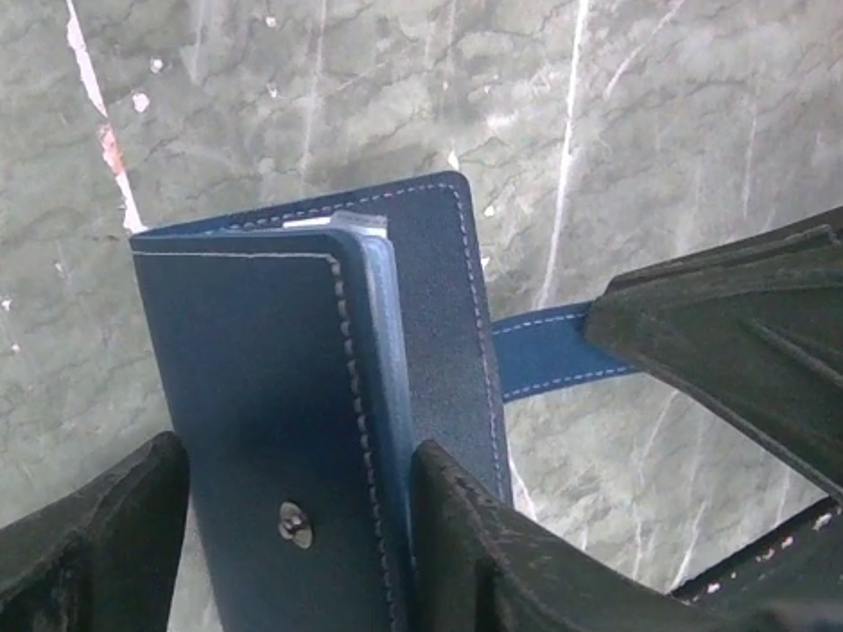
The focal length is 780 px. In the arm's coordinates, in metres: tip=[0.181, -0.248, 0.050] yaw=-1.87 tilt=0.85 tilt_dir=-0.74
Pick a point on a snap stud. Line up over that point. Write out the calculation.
Snap stud: at (293, 526)
Spot straight below the gripper: (296, 451)
Gap right in the image ≈ -0.003 m
Gap up in the image ≈ -0.013 m
Image right, in the arm's axes = (cos(yaw), sin(yaw)) = (cos(-1.87), sin(-1.87)) = (-0.295, -0.956)
Image up, in the arm's axes = (-sin(yaw), cos(yaw)) = (0.956, -0.295)
Move = gap right * image right + gap up * image up = -0.003 * (-0.295, -0.956) + (-0.013) * (0.956, -0.295) = (-0.012, 0.007) m
Target = tip + move = (0.181, -0.248) + (-0.012, 0.007) = (0.169, -0.241) m
Distance to move = sqrt((-0.012)^2 + 0.007^2) = 0.014 m
Lined up before moving (within 0.02 m)? 0.014 < 0.02, so yes
